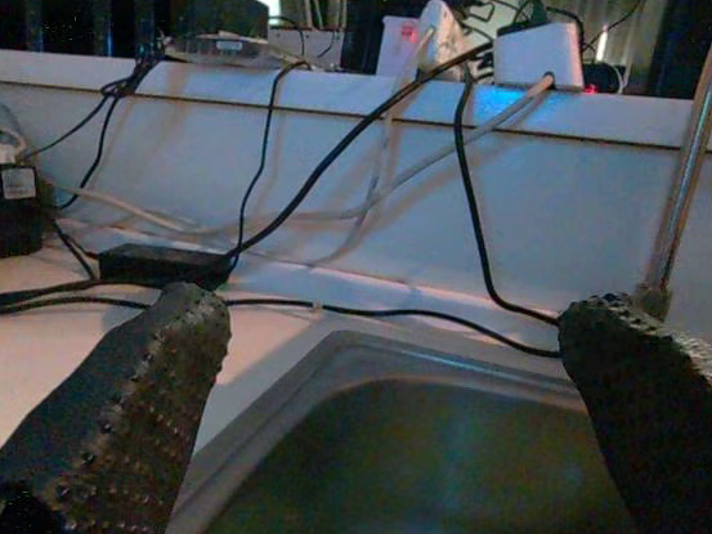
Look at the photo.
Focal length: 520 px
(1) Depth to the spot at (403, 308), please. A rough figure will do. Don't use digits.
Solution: Fifty-two centimetres.
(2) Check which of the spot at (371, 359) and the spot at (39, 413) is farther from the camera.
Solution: The spot at (371, 359).
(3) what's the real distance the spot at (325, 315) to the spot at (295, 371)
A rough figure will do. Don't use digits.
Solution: Twelve centimetres.
